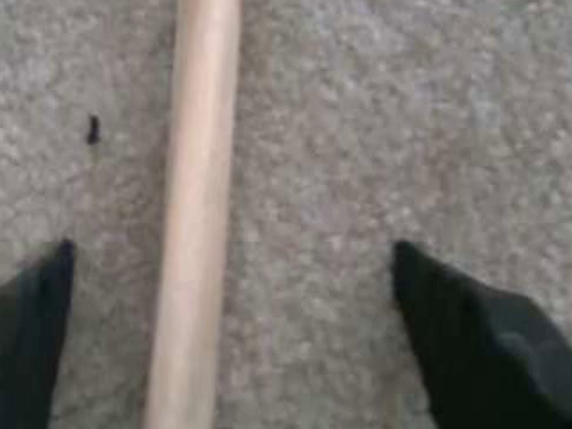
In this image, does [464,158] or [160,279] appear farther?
[464,158]

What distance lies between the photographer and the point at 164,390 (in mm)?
107

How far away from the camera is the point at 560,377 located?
0.288ft

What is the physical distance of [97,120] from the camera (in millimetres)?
135

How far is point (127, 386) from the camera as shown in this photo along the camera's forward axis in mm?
115

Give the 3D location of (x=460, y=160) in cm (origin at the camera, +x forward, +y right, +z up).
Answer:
(14.5, 4.0, 0.9)

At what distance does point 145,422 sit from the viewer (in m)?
0.107

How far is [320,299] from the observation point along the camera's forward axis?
128 mm

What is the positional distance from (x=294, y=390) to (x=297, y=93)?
55mm

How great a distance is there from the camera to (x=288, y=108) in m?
0.144

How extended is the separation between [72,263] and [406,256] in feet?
0.229

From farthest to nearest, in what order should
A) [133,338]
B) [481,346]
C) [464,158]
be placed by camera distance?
[464,158], [133,338], [481,346]

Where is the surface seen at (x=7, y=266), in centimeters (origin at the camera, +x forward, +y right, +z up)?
(12.0, -6.1, -0.8)

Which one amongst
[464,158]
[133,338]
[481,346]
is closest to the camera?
[481,346]

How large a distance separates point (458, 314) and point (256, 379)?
4.1 centimetres

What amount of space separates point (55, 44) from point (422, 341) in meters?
0.101

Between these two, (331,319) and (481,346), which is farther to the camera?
(331,319)

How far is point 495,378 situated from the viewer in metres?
0.094

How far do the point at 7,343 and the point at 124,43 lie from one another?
3.05 inches

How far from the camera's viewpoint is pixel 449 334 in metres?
0.106

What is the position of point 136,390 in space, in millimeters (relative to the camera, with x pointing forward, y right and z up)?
(115, -31, -27)

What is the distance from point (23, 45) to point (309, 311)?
0.086 m

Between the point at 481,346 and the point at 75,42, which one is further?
the point at 75,42
